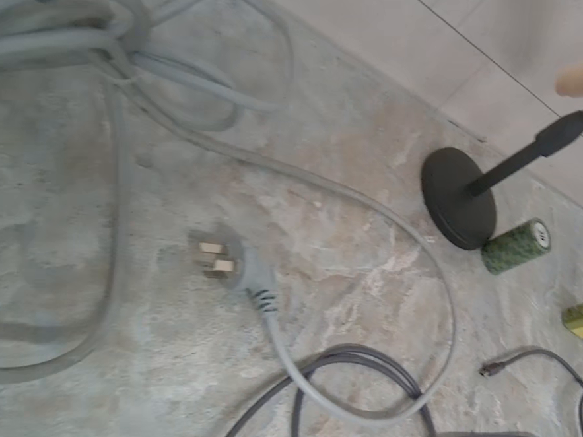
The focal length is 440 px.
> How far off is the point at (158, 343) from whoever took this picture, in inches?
The point at (158, 343) sits about 11.0 inches away.
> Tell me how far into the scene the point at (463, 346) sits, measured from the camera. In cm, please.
40.8 centimetres.
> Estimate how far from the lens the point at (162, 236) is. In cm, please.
About 30.9 centimetres from the camera.
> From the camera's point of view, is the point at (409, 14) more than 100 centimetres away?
No.
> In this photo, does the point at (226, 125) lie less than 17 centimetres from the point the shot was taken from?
No.
